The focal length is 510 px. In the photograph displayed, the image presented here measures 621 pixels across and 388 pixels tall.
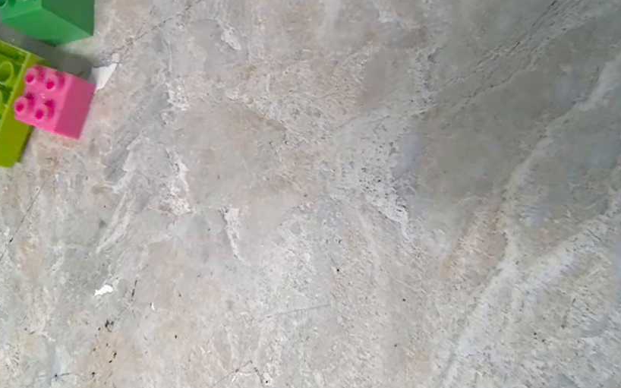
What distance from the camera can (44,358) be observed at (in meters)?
0.274

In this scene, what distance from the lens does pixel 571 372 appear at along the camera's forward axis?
20.4 cm

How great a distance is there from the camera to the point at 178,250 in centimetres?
25.8

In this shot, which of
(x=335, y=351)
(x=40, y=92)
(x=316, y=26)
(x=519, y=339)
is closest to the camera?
(x=519, y=339)

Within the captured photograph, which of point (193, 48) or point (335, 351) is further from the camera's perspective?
point (193, 48)

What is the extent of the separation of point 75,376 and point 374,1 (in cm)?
23.3

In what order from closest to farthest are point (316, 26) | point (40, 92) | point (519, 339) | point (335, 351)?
point (519, 339) → point (335, 351) → point (316, 26) → point (40, 92)

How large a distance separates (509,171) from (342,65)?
3.41 inches

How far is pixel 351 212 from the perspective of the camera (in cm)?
23.5

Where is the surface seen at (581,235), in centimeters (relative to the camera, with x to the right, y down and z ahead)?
(10.4, 1.4, 20.7)

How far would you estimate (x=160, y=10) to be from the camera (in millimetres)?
280

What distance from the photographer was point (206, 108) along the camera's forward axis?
0.263m

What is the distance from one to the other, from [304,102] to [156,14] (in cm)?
10.6

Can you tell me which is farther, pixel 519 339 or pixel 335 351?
pixel 335 351

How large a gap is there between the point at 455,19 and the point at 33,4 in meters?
0.219

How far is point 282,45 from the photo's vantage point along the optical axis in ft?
0.835

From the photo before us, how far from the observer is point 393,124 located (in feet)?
0.767

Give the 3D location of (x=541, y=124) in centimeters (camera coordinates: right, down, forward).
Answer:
(9.5, -2.8, 21.6)

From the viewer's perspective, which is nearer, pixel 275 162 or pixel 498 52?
pixel 498 52

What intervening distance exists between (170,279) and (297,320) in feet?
0.226

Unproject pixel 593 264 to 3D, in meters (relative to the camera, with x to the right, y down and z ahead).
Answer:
(0.107, 0.024, 0.205)

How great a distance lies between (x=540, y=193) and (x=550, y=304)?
40 mm

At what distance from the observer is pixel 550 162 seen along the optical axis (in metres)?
0.213
